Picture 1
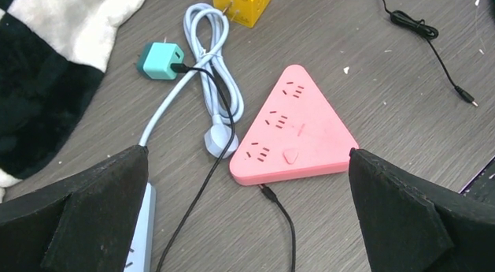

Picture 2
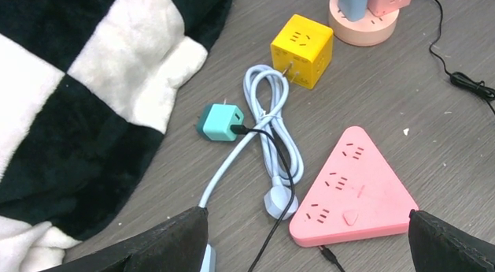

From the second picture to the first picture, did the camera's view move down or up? down
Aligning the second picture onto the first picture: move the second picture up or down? up
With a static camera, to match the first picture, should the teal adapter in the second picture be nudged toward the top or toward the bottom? toward the top
